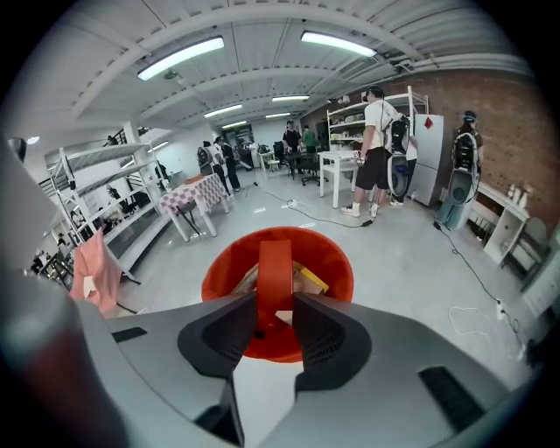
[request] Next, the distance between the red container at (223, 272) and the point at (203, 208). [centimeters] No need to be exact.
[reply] 156cm.
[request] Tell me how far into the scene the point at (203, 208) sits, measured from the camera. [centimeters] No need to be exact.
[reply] 148cm.
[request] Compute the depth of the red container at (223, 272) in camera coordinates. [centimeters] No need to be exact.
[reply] 19cm.
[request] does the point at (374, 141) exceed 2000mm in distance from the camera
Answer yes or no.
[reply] No.
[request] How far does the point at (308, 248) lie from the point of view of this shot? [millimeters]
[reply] 217mm.
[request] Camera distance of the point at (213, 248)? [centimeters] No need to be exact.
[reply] 154cm.
